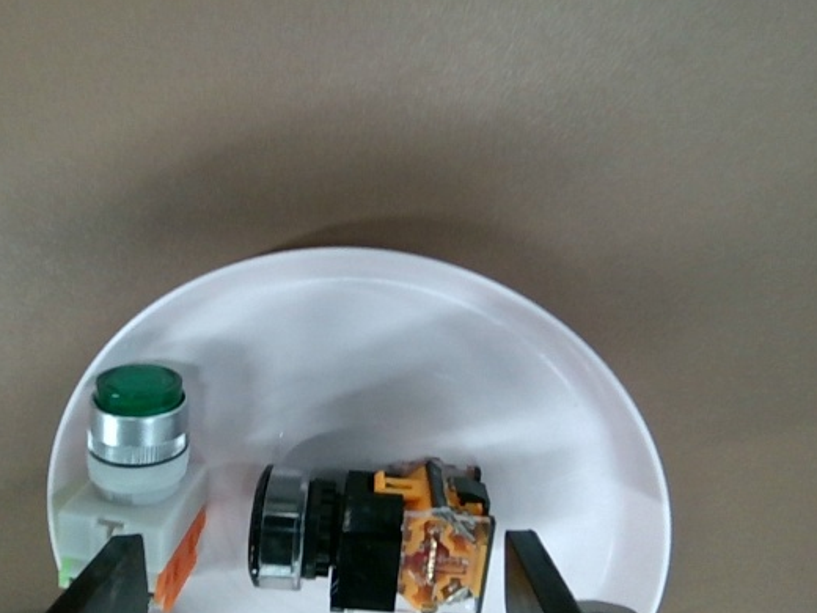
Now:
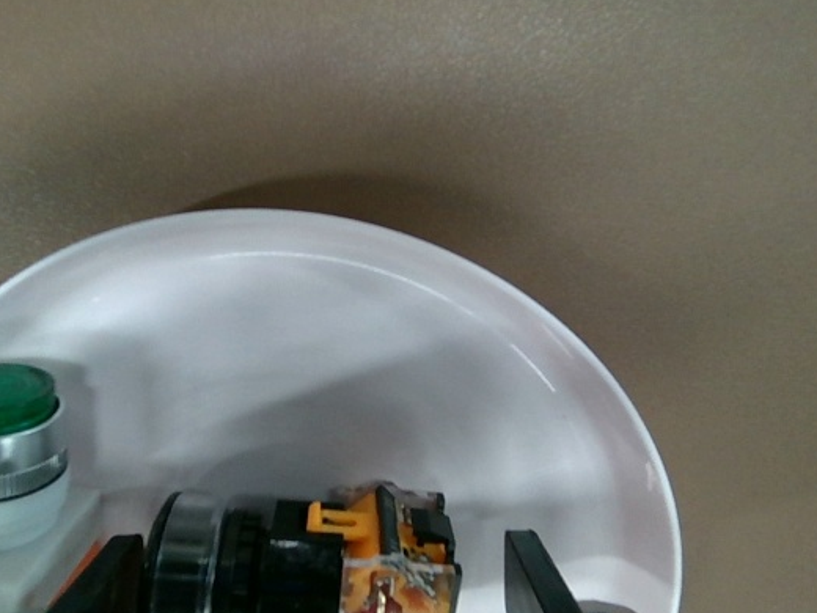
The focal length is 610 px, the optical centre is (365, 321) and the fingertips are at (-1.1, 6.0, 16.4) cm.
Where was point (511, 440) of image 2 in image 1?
[531, 421]
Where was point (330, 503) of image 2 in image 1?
[391, 473]
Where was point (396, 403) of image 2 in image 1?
[440, 392]
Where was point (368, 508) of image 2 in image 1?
[421, 477]
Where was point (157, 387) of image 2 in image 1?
[255, 383]
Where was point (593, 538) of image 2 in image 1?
[594, 489]
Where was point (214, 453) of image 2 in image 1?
[299, 433]
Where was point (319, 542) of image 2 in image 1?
[384, 501]
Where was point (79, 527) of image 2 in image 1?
[195, 491]
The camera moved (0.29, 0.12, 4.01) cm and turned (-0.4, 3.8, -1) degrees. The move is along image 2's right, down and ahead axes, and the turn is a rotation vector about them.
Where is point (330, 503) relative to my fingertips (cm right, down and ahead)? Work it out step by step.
Match in image 1: (391, 473)
Lens distortion: small
With the camera's turn undone = (391, 473) rotated by (0.4, -3.8, 1) degrees = (348, 468)
Disparity in y = 468 - 503 = -35 px
Pixels from centre = 468 - 321 = 147 px
Depth = (focal length * move down - pixels from centre * move ahead) / disparity = (610 * 0.12 - 147 * 4.01) / (-35) = (73.2 - 589.47) / (-35) = -516.27 / (-35) = 14.8 cm
Right of the camera = (x - centre x) * depth / focal length = (330 - 365) * 14.8 / 610 = -0.8 cm
Down from the camera = (y - centre y) * depth / focal length = (503 - 321) * 14.8 / 610 = 4.4 cm
Offset = (right, down, depth) - fingertips = (-0.8, 4.4, 14.8) - (-1.1, 6.0, 16.4) = (0.3, -1.6, -1.6) cm
Between the fingers? maybe
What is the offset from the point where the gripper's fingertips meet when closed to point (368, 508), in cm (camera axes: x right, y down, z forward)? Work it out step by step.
Match in image 1: (421, 477)
Lens distortion: small
With the camera's turn undone = (421, 477) rotated by (0.4, -3.8, 1) degrees = (378, 472)
Disparity in y = 472 - 508 = -36 px
Pixels from centre = 472 - 321 = 151 px
Depth = (focal length * move down - pixels from centre * move ahead) / disparity = (610 * 0.12 - 151 * 4.01) / (-36) = (73.2 - 605.51) / (-36) = -532.31 / (-36) = 14.8 cm
Right of the camera = (x - centre x) * depth / focal length = (368 - 365) * 14.8 / 610 = 0.1 cm
Down from the camera = (y - centre y) * depth / focal length = (508 - 321) * 14.8 / 610 = 4.5 cm
Offset = (right, down, depth) - fingertips = (0.1, 4.5, 14.8) - (-1.1, 6.0, 16.4) = (1.2, -1.5, -1.6) cm
Between the fingers? maybe
